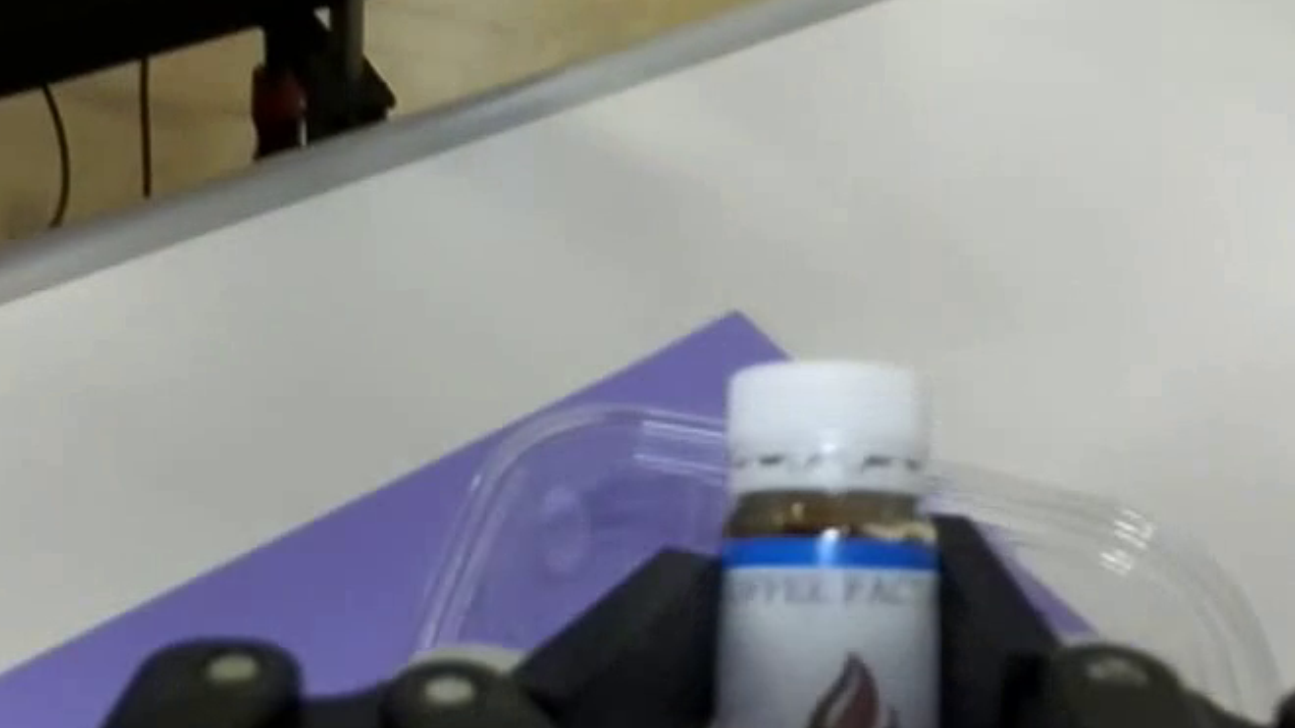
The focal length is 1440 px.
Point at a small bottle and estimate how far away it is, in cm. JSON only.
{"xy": [825, 623], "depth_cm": 15.0}
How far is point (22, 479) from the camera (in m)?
0.346
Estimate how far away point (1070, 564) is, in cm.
36.2
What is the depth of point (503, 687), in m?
0.123
